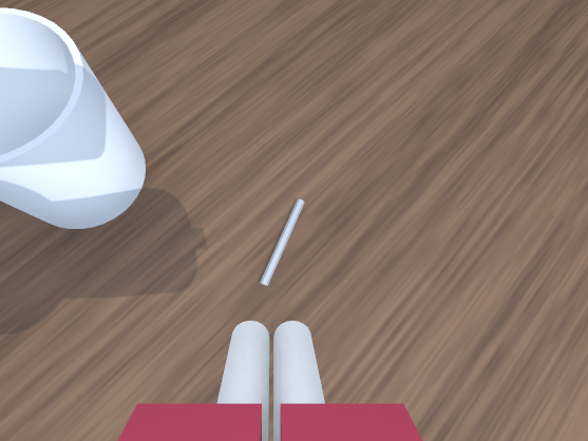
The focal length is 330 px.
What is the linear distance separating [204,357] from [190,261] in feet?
0.178

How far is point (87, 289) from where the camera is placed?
18.4 centimetres

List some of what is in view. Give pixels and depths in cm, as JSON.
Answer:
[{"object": "mug", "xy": [19, 99], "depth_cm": 17.0}]

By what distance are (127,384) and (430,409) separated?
0.167 meters

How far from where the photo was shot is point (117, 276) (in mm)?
188

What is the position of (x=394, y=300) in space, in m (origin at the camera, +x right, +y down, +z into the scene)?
(0.061, 0.048, 0.207)

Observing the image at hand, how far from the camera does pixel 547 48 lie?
0.929 ft

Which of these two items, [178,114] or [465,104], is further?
[465,104]

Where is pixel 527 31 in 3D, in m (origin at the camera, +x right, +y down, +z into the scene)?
(0.196, -0.160, 0.286)

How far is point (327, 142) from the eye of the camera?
23.1cm

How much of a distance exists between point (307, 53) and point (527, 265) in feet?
0.697

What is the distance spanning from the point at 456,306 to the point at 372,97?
0.506 feet

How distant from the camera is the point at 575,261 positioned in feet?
0.759

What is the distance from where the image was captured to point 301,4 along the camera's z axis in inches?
10.34

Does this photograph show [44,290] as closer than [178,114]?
Yes

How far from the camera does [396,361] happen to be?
0.197 m

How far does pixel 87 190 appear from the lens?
0.157 metres

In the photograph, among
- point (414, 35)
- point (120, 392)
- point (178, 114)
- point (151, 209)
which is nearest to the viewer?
point (120, 392)
